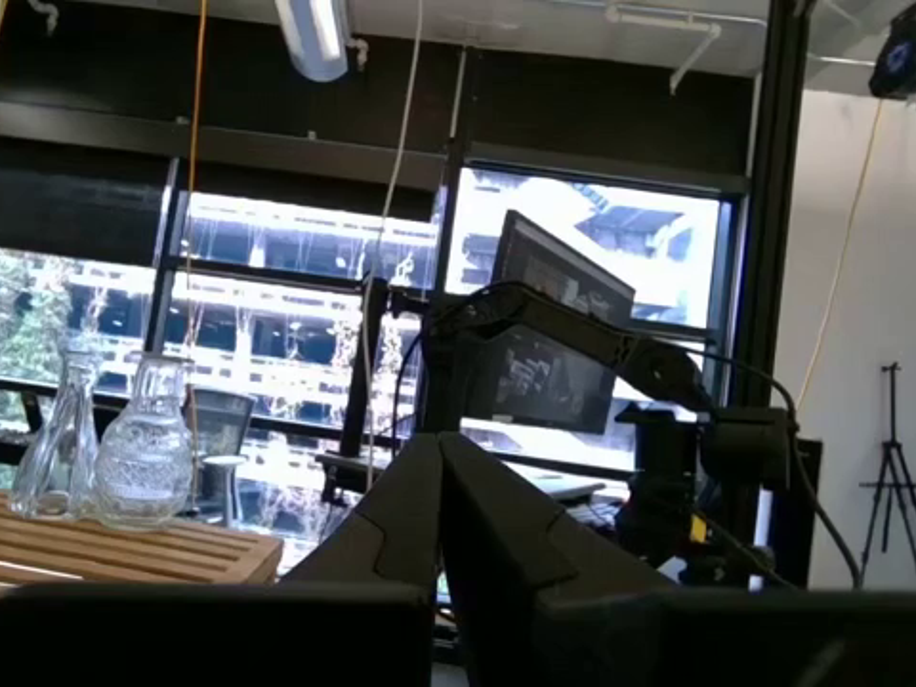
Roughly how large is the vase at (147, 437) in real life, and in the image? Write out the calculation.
Actual size ≈ 13.0 cm
Endpoints: (137, 530), (157, 355)
Size in the image = √((157 - 137)² + (530 - 355)²) = 176 px
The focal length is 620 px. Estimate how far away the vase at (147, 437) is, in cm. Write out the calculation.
Depth = focal length × actual size / size in the image = 620 × 13.0 / 176 = 45.8 cm
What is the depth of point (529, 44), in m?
3.29
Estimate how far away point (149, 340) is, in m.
3.28
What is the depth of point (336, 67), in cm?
312.1
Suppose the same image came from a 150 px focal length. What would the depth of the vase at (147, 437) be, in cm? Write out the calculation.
Depth = focal length × actual size / size in the image = 150 × 13.0 / 176 = 11.1 cm
